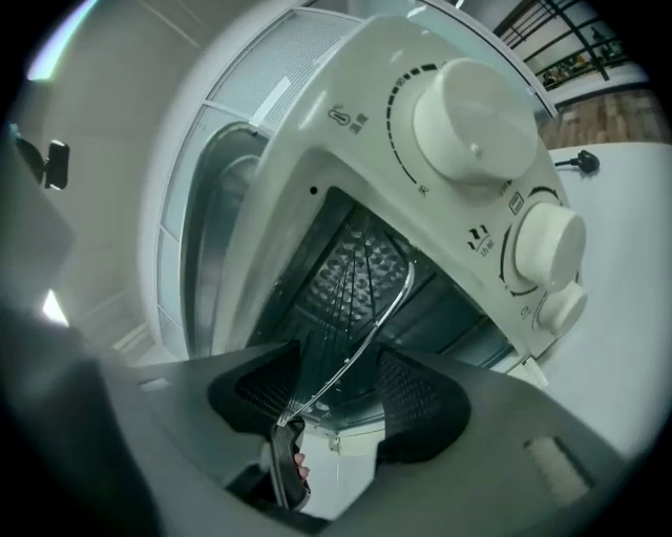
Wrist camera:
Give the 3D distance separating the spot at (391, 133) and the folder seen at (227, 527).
not visible

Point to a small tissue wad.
not visible

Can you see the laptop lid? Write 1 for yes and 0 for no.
0

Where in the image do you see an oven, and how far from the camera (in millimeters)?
(347, 136), 42 mm

